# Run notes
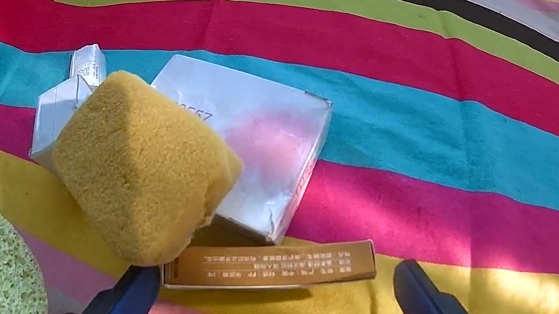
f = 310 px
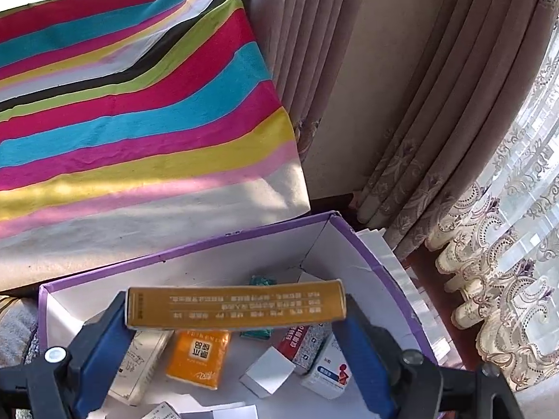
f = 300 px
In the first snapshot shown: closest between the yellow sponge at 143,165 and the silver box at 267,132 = the yellow sponge
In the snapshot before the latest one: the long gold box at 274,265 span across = 1.5 centimeters
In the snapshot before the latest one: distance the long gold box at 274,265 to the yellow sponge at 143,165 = 5.5 centimeters
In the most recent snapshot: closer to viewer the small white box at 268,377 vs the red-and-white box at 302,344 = the small white box
